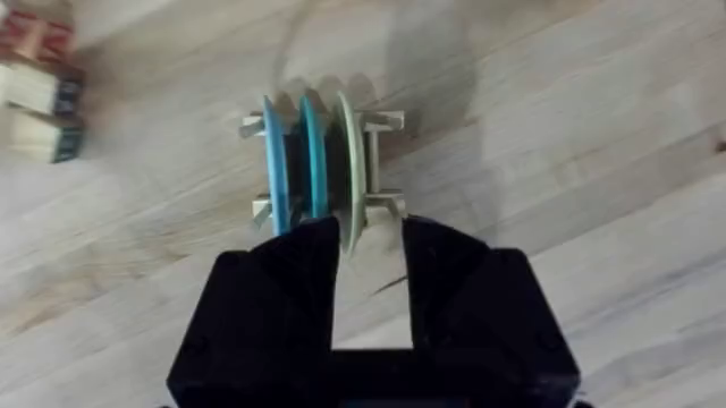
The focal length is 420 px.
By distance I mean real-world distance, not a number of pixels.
<question>Let me check the distance from pixel (x=601, y=67) to pixel (x=78, y=183).</question>
<answer>About 0.44 m.</answer>
<question>quick q: pixel (x=9, y=311) under 0.68 m from the cam? (yes/no)</question>
<answer>Yes.</answer>
<question>How far away from the viewer does pixel (x=601, y=67) sit?</question>
<answer>About 0.34 m.</answer>
<question>how far away is pixel (x=366, y=313) from the camera in this shot</question>
<answer>About 0.38 m.</answer>
<question>What distance separates pixel (x=165, y=124) from the camera?</question>
<answer>About 0.34 m.</answer>
